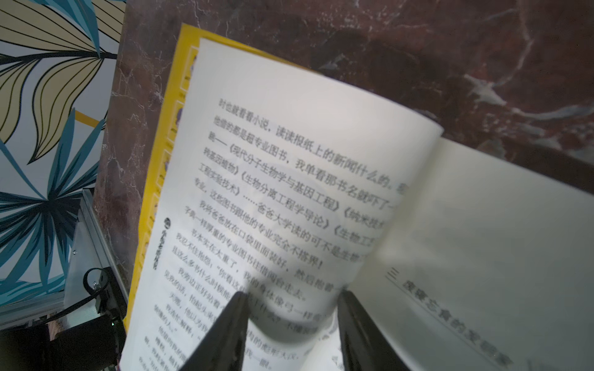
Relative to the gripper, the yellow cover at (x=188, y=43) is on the left.
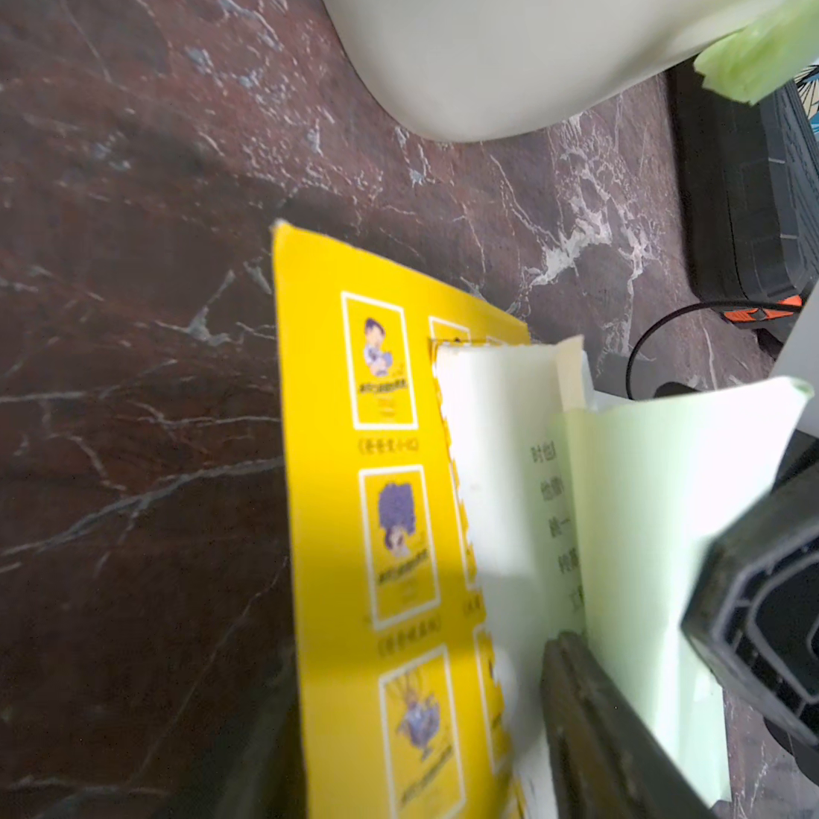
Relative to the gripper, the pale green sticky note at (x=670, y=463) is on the right.
